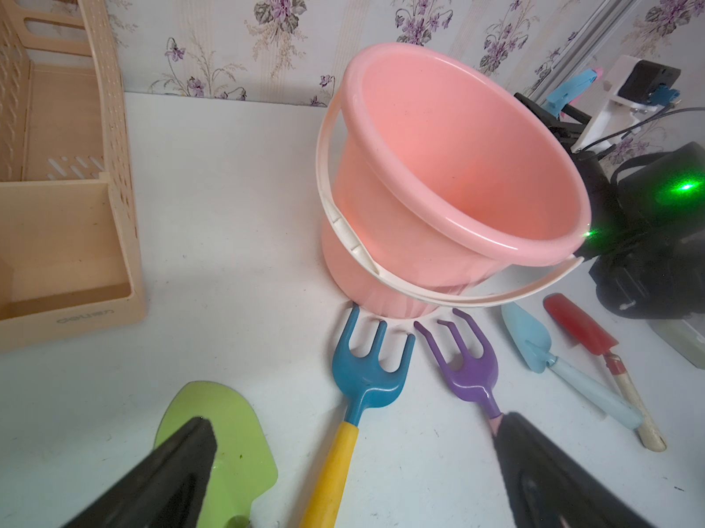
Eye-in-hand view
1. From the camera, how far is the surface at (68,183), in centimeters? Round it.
Close to 19 cm.
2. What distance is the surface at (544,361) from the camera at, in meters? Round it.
The depth is 0.37 m.
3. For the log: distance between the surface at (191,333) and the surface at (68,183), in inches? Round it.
Looks like 5 in.
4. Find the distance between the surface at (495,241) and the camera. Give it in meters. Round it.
About 0.17 m.
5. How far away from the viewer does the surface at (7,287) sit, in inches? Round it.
About 9 in from the camera.
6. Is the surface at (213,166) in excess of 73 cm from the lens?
Nope
